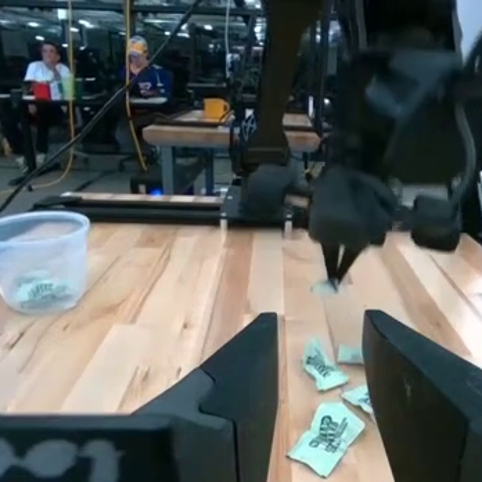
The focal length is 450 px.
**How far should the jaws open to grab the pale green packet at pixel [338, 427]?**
Around 0.03 meters.

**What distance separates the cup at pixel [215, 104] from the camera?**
Around 2.24 meters.

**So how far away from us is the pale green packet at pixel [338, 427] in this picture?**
Around 0.33 meters.

